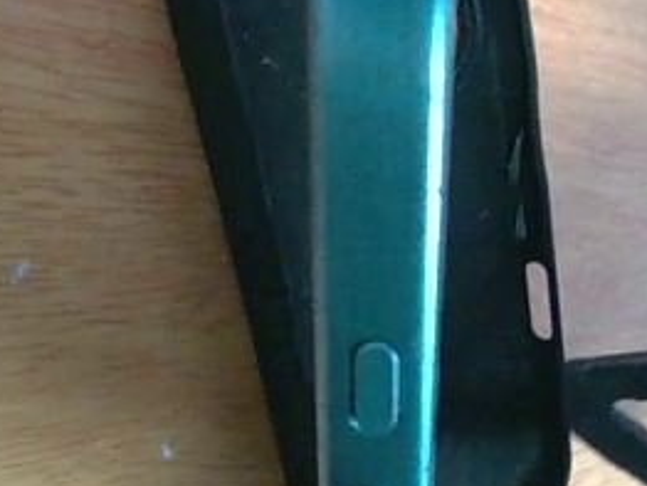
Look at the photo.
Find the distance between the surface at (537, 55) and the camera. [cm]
Roughly 21.4 cm.

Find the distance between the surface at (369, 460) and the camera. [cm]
Roughly 6.4 cm.

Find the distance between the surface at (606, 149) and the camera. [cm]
Roughly 24.1 cm.

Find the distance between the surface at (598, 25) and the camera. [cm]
Roughly 22.9 cm.

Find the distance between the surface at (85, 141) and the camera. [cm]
Roughly 13.7 cm.

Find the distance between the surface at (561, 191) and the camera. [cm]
Roughly 22.9 cm.

